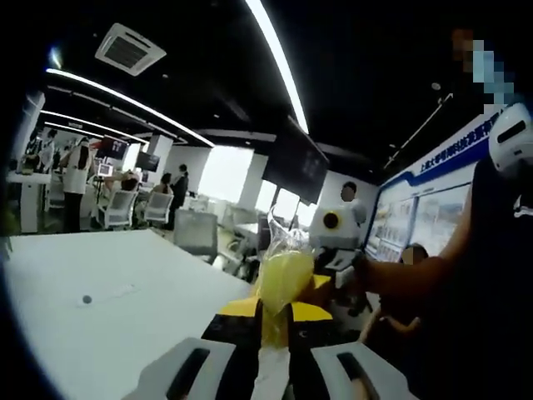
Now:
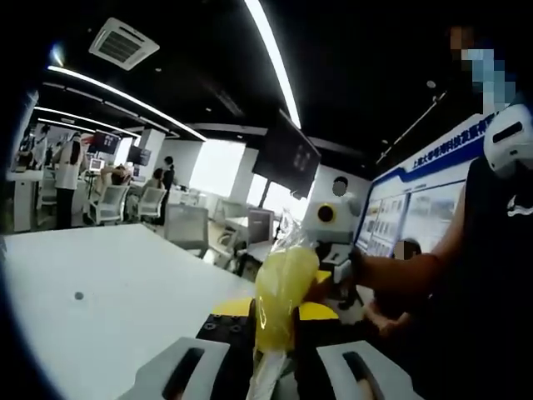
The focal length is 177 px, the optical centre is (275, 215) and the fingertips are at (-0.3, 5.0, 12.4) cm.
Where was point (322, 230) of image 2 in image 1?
[327, 236]
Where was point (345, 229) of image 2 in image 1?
[349, 235]
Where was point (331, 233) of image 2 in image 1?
[335, 239]
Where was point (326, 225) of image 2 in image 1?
[331, 231]
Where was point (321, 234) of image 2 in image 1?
[327, 240]
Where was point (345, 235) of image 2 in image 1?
[349, 241]
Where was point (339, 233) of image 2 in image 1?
[344, 239]
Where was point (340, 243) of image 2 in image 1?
[345, 249]
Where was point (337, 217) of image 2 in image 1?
[342, 223]
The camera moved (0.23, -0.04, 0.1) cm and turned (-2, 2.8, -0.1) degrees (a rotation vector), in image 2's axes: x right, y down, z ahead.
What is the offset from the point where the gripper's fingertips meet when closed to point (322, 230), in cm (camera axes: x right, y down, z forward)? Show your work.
Same point in image 1: (327, 236)
Lens distortion: small
Without the rotation = (327, 236) rotated by (2, -2.8, 0.1) degrees = (318, 230)
Disparity in x = 318 − 322 = -4 px, too small to triangulate
Estimated depth ≈ 26.4 cm
Right of the camera ≈ 7.3 cm
Down from the camera ≈ 2.3 cm
From the fingertips = (right, down, depth) − fingertips = (7.3, 2.3, 26.4) − (-0.3, 5.0, 12.4) = (7.6, -2.7, 14.0) cm
Between the fingers? no
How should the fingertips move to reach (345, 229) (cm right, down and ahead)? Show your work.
Same point in image 1: (349, 235)
Lens distortion: small
Without the rotation = (349, 235) rotated by (2, -2.8, 0.1) degrees = (339, 229)
Disparity in x = 339 − 345 = -6 px, too small to triangulate
Estimated depth ≈ 25.7 cm
Right of the camera ≈ 10.7 cm
Down from the camera ≈ 2.2 cm
From the fingertips = (right, down, depth) − fingertips = (10.7, 2.2, 25.7) − (-0.3, 5.0, 12.4) = (11.0, -2.8, 13.3) cm
Between the fingers? no
